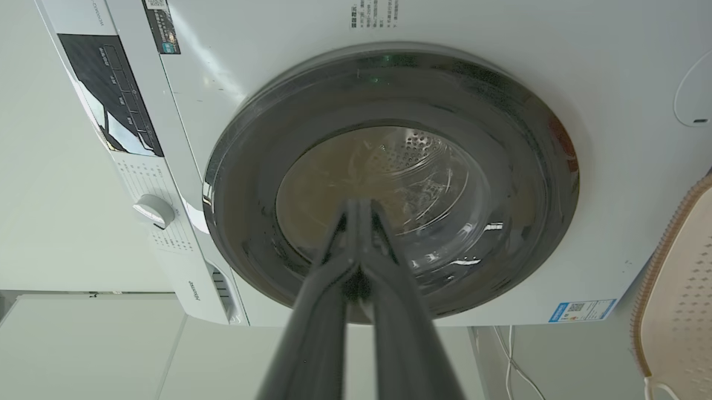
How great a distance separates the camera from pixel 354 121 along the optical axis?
0.404 metres

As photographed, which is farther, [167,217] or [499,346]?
[499,346]

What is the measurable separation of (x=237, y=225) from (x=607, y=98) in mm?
486

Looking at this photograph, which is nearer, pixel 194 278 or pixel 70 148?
pixel 194 278

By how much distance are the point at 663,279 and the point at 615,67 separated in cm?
27.1

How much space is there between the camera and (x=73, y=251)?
164.9cm

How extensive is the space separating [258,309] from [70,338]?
149.0cm

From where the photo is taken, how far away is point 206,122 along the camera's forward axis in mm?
433

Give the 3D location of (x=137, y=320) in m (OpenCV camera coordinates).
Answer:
(-1.011, 0.556, 1.689)

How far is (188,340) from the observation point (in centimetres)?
157.5

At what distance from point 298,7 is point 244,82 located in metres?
0.101

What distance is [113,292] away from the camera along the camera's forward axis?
1.837 m

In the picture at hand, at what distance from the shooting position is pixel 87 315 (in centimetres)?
172.3

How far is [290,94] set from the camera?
0.357m

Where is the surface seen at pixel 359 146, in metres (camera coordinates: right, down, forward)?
(0.004, -0.075, 0.517)

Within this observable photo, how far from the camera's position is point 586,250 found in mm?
585

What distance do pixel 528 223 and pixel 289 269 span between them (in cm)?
35.9

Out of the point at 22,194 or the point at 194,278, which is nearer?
the point at 194,278

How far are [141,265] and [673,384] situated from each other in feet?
6.213

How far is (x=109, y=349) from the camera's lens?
1.554m

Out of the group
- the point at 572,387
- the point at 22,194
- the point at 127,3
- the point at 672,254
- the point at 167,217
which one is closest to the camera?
the point at 127,3

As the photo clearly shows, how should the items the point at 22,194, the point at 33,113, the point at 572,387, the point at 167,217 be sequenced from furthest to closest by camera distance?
the point at 22,194 > the point at 33,113 > the point at 572,387 > the point at 167,217

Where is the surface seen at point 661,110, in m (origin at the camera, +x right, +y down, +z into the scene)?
(0.363, -0.107, 0.428)
